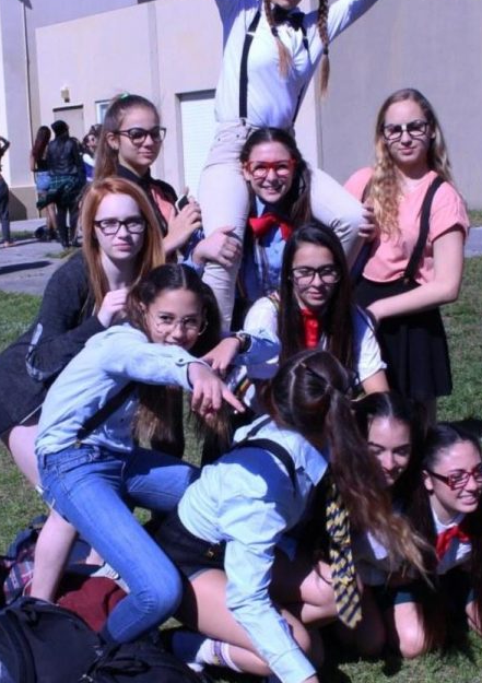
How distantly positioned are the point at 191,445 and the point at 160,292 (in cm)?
276

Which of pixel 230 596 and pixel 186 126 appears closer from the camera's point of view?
pixel 230 596

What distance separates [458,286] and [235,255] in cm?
97

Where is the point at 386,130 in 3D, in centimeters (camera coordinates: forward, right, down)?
(399, 52, -76)

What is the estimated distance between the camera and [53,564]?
137 inches

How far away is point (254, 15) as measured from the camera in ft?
12.6

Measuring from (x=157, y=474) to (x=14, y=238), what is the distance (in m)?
14.0

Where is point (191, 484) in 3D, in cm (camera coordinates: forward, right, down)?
(350, -15, 44)

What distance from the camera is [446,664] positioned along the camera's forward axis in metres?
3.45

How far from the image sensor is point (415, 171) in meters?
4.08

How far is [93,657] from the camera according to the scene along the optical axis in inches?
121

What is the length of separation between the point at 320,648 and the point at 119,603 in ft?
2.05

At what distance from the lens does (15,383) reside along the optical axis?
378cm

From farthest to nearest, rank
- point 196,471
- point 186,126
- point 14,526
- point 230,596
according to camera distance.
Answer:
point 186,126 → point 14,526 → point 196,471 → point 230,596

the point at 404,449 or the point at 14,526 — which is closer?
the point at 404,449

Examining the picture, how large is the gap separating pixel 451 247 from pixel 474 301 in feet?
16.9

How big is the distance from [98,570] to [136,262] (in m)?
1.04

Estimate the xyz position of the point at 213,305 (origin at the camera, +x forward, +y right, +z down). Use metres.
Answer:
(3.33, -0.08, -0.11)

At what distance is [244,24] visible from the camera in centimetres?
383

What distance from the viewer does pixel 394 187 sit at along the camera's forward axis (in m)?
4.08

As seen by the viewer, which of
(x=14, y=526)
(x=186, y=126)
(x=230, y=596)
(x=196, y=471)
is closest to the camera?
(x=230, y=596)

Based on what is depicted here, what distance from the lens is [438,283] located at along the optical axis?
404cm

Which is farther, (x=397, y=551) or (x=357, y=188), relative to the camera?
(x=357, y=188)
